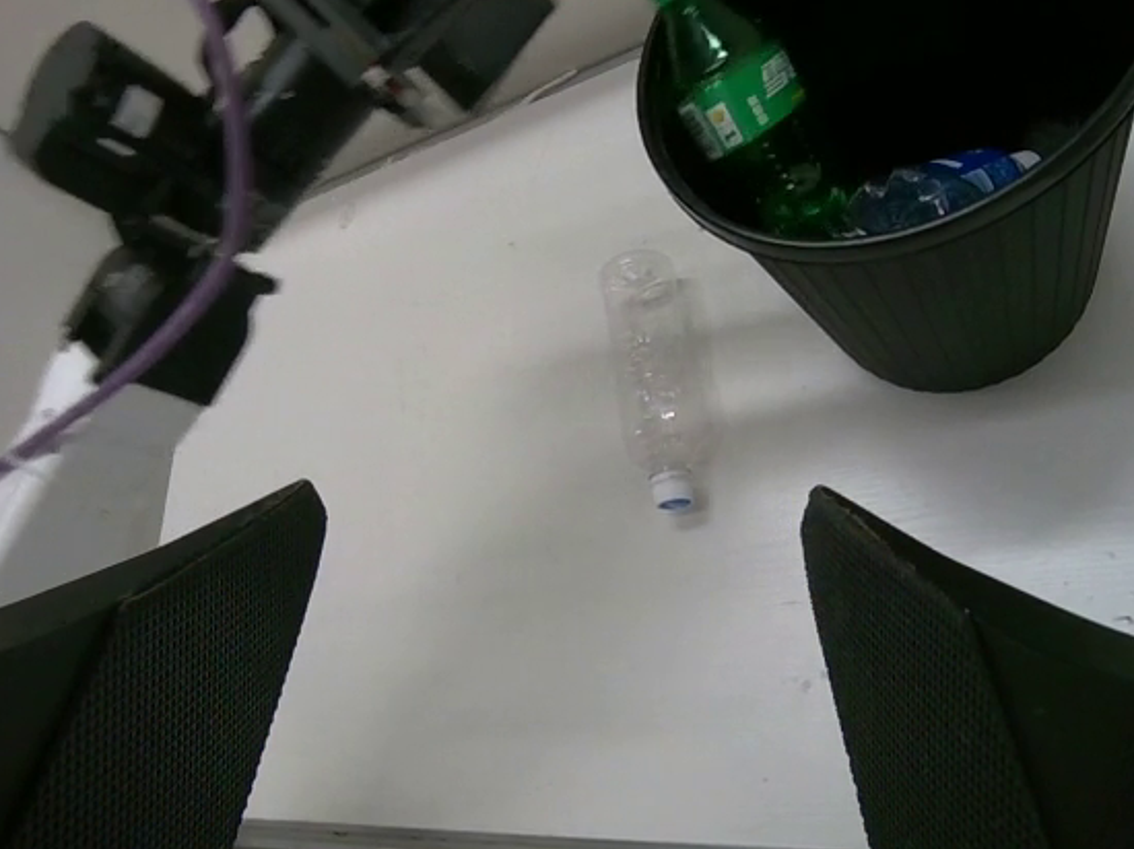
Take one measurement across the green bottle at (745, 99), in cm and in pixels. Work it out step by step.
Actual size ≈ 6.2 cm
Edge pixels: (687, 129), (796, 74)
Size in the image = √((796 − 687)² + (129 − 74)²) = 122 px
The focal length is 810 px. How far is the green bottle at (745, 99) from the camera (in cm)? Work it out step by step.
Distance from the camera = focal length × actual size / size in the image = 810 × 6.2 / 122 = 41.2 cm
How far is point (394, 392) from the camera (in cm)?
82.9
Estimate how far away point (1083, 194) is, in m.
0.345
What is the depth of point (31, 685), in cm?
7.3
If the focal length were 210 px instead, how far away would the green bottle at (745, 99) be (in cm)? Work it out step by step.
Distance from the camera = focal length × actual size / size in the image = 210 × 6.2 / 122 = 10.7 cm
